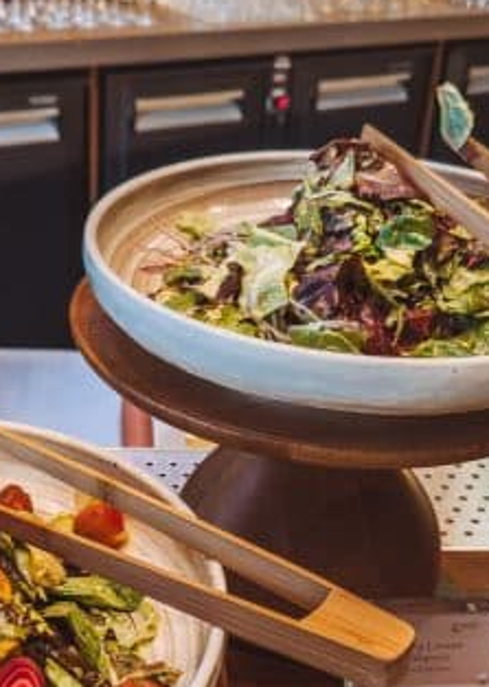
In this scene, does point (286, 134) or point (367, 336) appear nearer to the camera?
point (367, 336)

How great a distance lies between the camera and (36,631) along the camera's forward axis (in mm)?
878

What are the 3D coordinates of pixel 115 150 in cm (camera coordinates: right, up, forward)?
(-40, 58, 375)

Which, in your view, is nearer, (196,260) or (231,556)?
(231,556)

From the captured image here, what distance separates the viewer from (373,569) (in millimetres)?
1139

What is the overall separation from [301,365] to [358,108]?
3.38 metres

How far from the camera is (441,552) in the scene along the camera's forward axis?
4.21 feet

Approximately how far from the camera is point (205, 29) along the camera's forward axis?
374 cm

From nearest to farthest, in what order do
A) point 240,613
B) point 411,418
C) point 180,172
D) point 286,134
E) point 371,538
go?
point 240,613, point 411,418, point 371,538, point 180,172, point 286,134

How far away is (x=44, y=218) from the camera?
372cm

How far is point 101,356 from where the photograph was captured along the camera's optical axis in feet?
3.47

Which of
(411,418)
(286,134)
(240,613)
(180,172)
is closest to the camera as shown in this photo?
(240,613)

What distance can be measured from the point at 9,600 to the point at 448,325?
0.48m

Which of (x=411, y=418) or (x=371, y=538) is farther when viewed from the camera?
(x=371, y=538)

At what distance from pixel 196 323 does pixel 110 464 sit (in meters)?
0.15

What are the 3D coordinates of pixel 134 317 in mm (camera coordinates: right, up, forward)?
(-92, 21, 1011)

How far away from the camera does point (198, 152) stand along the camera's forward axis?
155 inches

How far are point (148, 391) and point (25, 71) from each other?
2.71 metres

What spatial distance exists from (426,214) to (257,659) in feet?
1.52

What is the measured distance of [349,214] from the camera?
117 centimetres

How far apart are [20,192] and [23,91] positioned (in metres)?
0.29

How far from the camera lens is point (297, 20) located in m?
3.91

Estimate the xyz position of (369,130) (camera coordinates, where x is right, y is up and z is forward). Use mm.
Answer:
(122, 207, 1228)
